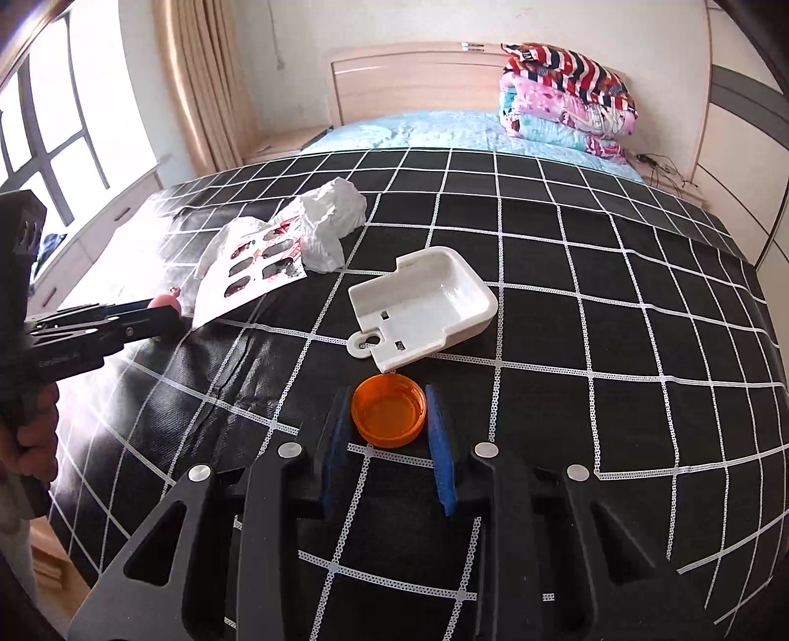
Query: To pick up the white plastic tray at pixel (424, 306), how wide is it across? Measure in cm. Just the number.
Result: 7.0
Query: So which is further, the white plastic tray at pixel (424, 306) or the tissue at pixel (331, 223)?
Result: tissue
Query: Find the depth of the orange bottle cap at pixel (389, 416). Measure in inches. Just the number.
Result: 4.7
